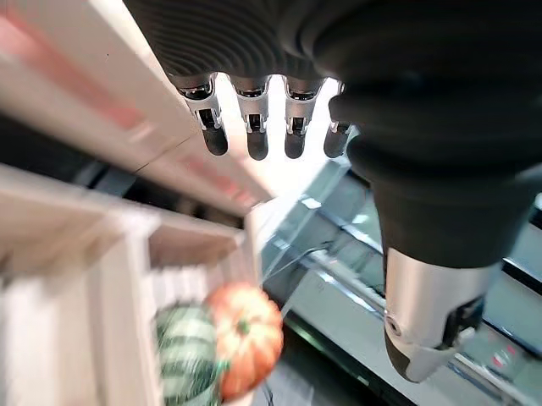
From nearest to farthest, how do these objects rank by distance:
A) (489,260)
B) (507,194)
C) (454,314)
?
(507,194)
(489,260)
(454,314)

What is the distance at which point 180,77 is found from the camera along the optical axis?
0.091 meters

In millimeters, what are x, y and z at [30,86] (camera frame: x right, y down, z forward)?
(-222, -119, 235)

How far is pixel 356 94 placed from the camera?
6.4 cm

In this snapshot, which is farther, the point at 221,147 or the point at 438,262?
the point at 221,147

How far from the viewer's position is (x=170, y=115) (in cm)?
33.2

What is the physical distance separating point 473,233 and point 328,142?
9.6 centimetres

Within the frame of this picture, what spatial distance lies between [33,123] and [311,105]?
0.296 meters

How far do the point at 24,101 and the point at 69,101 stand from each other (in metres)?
0.034

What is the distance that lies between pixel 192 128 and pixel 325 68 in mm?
345

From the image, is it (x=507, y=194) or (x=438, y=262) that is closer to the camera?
(x=507, y=194)

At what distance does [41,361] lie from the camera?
33.0 cm

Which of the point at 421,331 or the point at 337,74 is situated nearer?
the point at 337,74

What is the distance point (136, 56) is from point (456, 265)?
0.305 meters

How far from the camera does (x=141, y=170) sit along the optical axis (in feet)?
1.329

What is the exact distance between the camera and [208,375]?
39.6 cm

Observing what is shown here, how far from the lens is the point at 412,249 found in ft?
0.373

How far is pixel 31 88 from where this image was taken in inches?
9.31

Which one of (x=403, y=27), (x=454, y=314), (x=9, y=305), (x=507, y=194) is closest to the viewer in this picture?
(x=403, y=27)

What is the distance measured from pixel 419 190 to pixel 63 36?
289mm

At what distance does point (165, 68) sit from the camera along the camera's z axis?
89mm

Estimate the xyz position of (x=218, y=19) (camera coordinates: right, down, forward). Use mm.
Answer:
(-15, -50, 67)

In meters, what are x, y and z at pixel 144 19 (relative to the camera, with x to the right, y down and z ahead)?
(-0.034, -0.052, 0.068)
